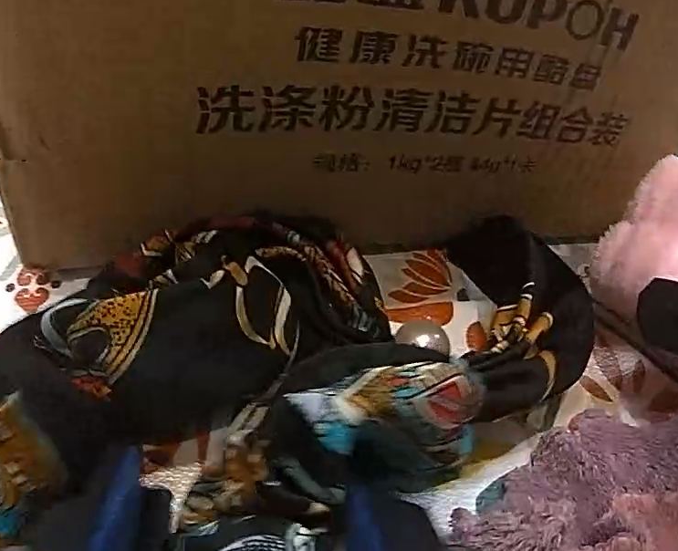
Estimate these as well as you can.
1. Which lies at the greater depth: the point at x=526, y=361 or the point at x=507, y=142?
point at x=507, y=142
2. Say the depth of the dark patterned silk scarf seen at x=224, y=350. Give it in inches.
4
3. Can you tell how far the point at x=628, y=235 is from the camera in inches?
6
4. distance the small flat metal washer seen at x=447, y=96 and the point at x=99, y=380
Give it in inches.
small flat metal washer not visible
